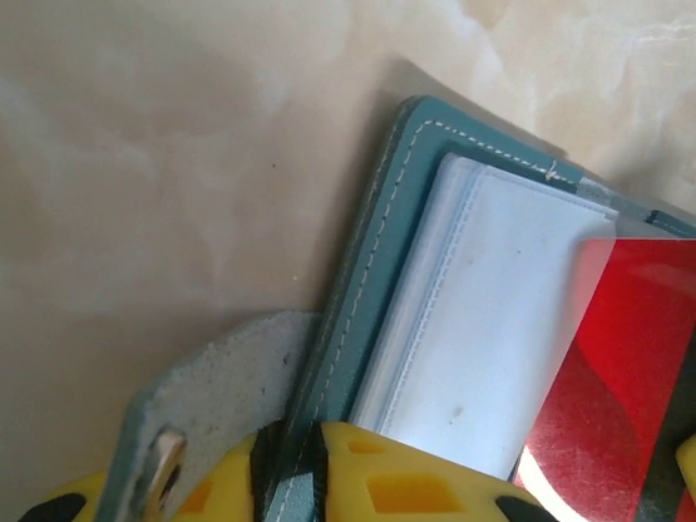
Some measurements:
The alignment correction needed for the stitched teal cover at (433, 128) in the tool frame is 2 cm to the right and 6 cm up.
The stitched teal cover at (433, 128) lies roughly 6 cm from the fingertips.
